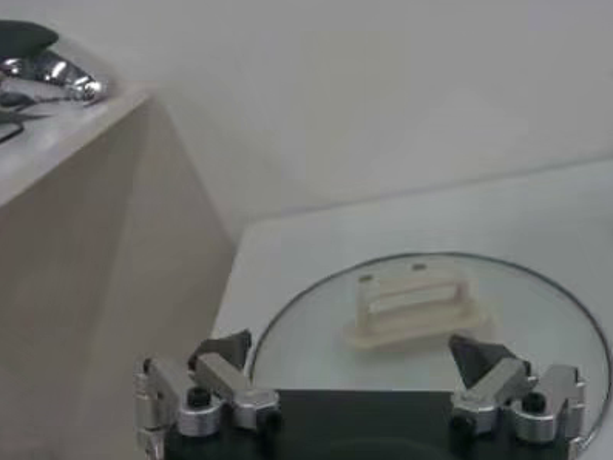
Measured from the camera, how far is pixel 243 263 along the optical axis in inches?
23.55

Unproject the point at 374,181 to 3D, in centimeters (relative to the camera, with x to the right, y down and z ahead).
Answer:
(9.1, -6.5, 67.5)

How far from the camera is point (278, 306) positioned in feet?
1.667

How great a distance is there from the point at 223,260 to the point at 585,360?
0.495 metres

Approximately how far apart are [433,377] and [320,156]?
35.7cm

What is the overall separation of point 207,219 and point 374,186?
234mm

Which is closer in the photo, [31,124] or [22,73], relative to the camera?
[31,124]

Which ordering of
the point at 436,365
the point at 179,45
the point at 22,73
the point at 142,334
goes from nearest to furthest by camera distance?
the point at 436,365
the point at 22,73
the point at 179,45
the point at 142,334

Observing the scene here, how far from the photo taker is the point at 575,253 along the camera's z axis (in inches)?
18.94

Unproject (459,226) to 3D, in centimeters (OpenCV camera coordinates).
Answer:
(17.5, -0.5, 57.2)

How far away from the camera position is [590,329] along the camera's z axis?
392 millimetres

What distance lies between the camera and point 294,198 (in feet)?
2.270

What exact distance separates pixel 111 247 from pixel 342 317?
16.32 inches

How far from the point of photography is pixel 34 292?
772 millimetres

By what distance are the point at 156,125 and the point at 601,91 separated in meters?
0.563

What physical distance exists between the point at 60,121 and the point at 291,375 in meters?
0.332

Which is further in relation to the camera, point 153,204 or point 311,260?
point 153,204

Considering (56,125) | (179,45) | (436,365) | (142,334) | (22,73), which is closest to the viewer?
(436,365)

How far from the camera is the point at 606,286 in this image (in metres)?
0.432

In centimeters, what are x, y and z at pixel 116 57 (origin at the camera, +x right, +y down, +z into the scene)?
(-23.0, -20.9, 62.1)

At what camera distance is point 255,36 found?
60.1 cm

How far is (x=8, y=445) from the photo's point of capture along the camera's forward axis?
3.003 ft

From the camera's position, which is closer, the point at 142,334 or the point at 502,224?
the point at 502,224
